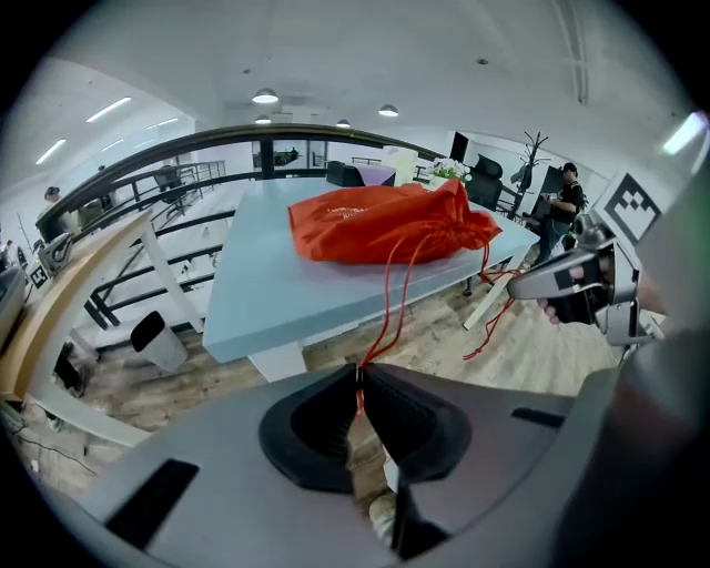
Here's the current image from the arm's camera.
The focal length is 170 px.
camera-to-bag at column 388, row 223 distance (centimeters): 12.6
the bag at column 388, row 223–the red drawstring at column 388, row 298 distance (centimeters): 6.4
the red drawstring at column 388, row 298 range from camera (centimeters): 14.6
pixel column 412, row 188 z distance from camera (centimeters): 31.5
